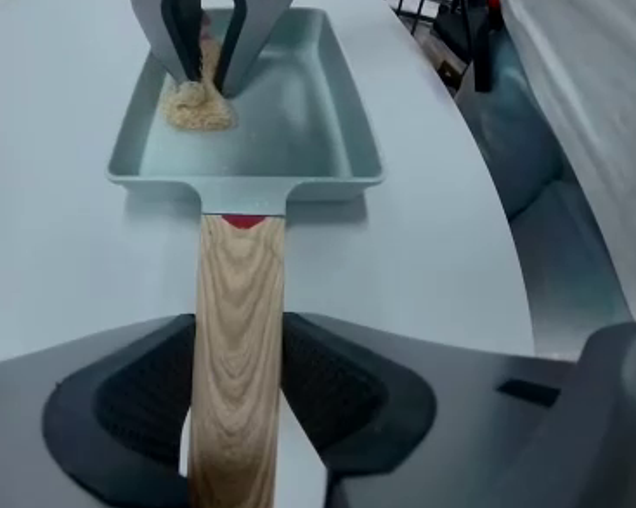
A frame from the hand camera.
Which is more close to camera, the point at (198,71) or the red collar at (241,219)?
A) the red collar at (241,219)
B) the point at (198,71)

A

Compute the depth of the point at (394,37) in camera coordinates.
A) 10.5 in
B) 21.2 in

A

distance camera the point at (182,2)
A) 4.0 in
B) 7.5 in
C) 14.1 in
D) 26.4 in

A

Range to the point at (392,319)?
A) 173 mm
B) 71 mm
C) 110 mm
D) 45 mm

A

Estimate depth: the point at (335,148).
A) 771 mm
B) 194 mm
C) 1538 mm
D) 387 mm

B

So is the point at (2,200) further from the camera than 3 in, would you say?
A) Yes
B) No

A

